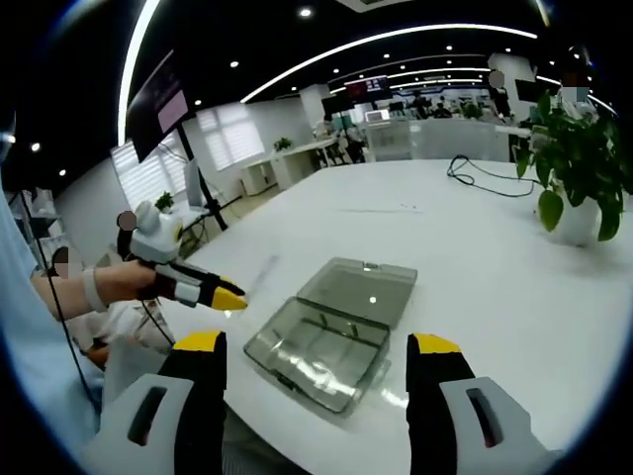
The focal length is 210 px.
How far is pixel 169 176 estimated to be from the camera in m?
3.584

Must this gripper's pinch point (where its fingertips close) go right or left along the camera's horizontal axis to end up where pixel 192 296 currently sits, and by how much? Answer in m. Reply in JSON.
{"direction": "left", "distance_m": 0.157}

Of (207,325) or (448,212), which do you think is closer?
(207,325)

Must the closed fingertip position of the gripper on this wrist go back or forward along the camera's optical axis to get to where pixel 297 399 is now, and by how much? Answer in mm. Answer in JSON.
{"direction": "forward", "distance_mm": 84}

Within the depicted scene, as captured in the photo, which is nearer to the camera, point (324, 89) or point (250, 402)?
point (250, 402)

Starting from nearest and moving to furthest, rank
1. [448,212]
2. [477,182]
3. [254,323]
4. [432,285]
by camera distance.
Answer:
[432,285]
[254,323]
[448,212]
[477,182]

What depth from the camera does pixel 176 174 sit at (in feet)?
12.074

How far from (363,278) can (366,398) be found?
0.626 ft

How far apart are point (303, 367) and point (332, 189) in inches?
29.17

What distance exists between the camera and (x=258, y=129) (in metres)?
4.843

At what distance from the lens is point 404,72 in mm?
4052

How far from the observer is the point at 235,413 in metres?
0.199

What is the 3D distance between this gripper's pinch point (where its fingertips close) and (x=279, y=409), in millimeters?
175

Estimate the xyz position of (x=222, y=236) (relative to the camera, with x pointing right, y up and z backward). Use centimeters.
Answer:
(-39.5, 2.7, -80.9)

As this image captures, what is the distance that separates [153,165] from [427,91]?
7044 millimetres

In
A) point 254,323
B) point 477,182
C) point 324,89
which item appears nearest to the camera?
point 254,323

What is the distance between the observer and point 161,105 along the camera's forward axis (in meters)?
0.574

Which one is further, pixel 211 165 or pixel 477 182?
pixel 211 165

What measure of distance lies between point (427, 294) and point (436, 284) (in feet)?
0.087

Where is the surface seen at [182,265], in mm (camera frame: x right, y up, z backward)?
(-207, -36, -274)

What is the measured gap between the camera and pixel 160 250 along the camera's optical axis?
0.210m

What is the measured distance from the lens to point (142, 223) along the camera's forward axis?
19.3cm

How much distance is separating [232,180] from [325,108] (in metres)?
2.780

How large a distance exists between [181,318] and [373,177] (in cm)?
87.5

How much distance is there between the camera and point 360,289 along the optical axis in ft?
1.029

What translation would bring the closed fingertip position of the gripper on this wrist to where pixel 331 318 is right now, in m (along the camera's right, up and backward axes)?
(0.017, -0.045, -0.155)

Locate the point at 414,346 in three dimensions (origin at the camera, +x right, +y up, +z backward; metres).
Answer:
(0.071, -0.076, -0.127)
